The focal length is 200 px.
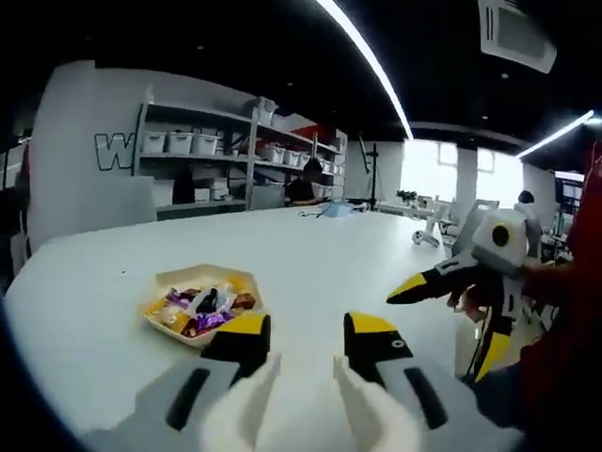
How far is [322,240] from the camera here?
72.3 cm

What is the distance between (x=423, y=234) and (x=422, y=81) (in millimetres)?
3108

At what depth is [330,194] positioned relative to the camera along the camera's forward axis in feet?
15.17

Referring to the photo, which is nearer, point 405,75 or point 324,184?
point 405,75

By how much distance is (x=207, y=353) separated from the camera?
0.197ft

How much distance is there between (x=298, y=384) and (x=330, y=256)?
41.9 cm

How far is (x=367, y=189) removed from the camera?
5.19 m

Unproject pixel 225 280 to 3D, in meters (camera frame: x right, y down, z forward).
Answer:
(-0.150, 0.100, 0.345)

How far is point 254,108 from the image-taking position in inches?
89.33

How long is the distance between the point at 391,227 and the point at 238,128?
2546 millimetres

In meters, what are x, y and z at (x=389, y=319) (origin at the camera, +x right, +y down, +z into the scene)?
(0.138, 0.150, 0.276)

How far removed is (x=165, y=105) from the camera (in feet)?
4.47

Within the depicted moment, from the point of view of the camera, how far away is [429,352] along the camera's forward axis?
18.9cm

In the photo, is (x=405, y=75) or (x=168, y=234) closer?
(x=168, y=234)

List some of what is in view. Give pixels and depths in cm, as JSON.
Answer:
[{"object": "shallow tan hexagonal paper tray", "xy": [201, 302], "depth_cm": 22.8}, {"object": "broad white tabletop", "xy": [320, 250], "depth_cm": 61.7}]

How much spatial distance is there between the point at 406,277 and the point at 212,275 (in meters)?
0.44

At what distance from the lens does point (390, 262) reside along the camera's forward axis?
0.53 metres
